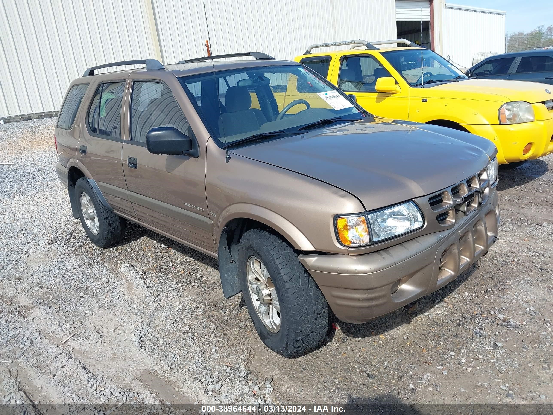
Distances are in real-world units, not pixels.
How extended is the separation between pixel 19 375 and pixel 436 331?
9.34 feet

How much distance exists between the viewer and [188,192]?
11.0 ft

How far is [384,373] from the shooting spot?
108 inches

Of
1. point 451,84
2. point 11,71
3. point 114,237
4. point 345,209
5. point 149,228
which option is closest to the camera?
point 345,209

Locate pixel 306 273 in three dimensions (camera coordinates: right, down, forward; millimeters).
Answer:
(178, 388, 2631)

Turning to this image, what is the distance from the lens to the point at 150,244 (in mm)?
5152

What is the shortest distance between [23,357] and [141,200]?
1.51 meters

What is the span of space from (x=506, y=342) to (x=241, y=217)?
1871 millimetres

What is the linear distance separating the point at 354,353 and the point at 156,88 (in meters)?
2.57

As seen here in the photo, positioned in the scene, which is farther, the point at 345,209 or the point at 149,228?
the point at 149,228

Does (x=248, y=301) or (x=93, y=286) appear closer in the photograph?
(x=248, y=301)

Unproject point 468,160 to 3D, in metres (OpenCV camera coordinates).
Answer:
(1.24, -0.30, 2.89)

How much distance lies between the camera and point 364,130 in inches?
136

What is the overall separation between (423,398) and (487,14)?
33146 millimetres

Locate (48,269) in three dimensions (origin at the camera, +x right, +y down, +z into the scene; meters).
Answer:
(-2.40, 0.65, 4.72)

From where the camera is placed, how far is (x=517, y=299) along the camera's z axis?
331cm

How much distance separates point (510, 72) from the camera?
10180mm

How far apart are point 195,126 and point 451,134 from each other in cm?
192

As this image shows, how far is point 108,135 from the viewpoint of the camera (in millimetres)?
4320

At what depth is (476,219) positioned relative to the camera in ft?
9.34

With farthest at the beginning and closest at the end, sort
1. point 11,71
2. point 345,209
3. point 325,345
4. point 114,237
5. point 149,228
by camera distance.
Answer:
1. point 11,71
2. point 114,237
3. point 149,228
4. point 325,345
5. point 345,209

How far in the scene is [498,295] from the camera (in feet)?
11.1

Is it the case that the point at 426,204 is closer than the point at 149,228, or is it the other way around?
the point at 426,204
